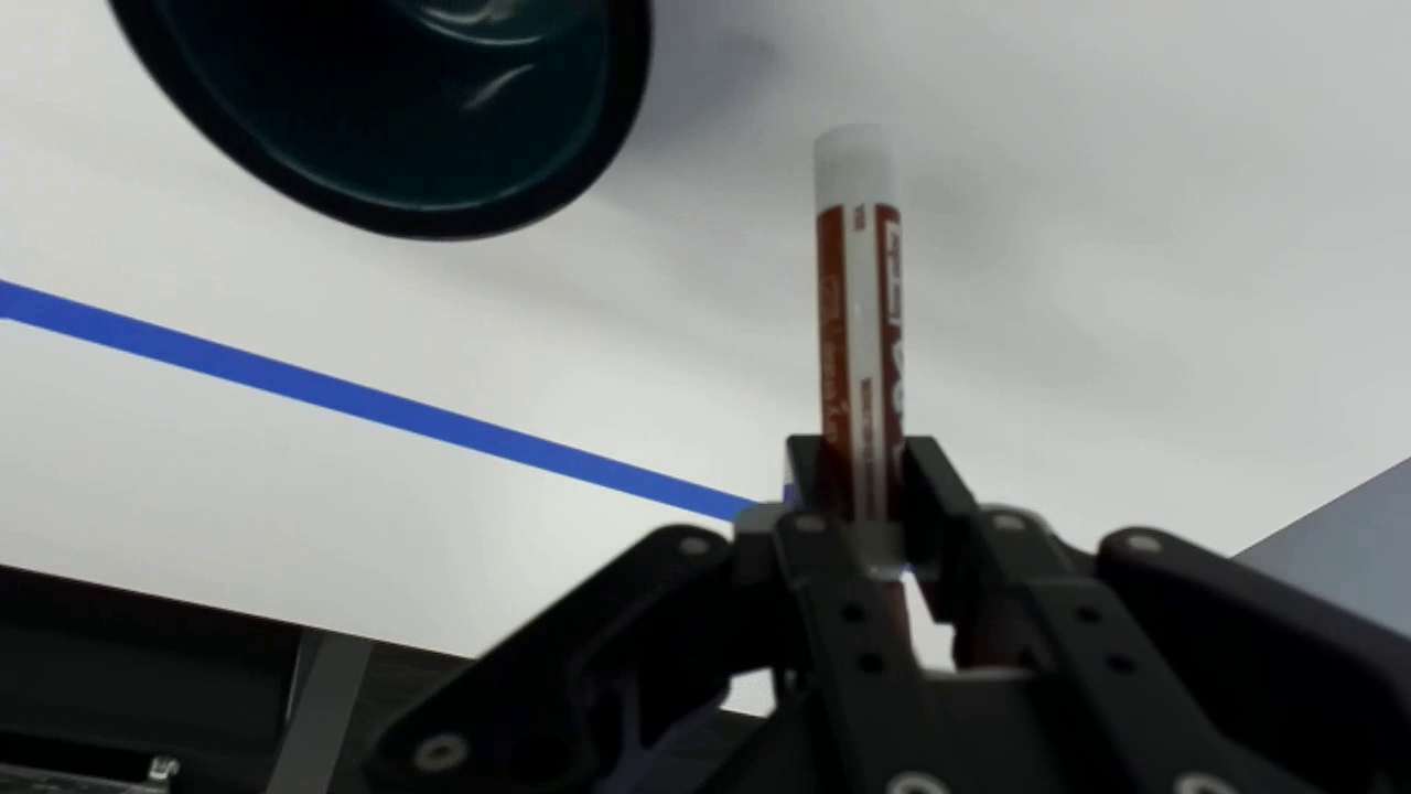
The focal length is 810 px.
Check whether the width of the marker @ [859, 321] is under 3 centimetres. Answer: yes
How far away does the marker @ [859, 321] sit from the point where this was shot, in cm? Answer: I'd estimate 16.5 centimetres.
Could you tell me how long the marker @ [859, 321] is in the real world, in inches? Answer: Best guess, 3.3 inches.
